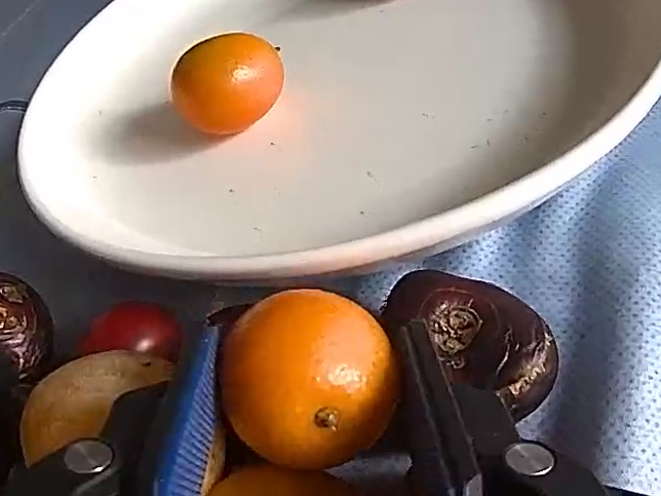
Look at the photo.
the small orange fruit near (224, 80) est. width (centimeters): 4.0
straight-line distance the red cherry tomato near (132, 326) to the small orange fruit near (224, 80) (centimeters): 9.5
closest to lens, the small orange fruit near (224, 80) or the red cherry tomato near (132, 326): red cherry tomato
